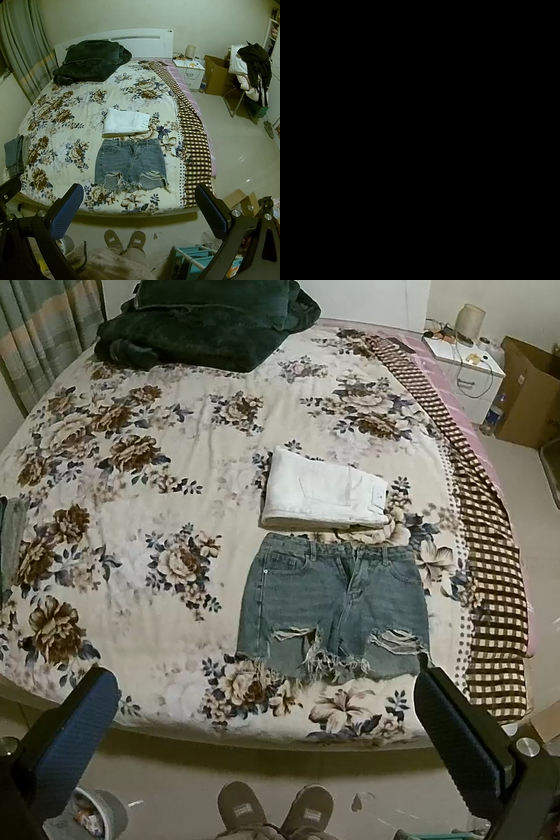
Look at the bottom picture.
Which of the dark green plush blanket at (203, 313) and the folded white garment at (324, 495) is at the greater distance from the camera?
the dark green plush blanket
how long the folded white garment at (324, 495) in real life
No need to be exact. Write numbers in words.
thirty-four centimetres
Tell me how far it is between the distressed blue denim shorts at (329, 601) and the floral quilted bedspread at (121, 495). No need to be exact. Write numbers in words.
sixty-eight centimetres
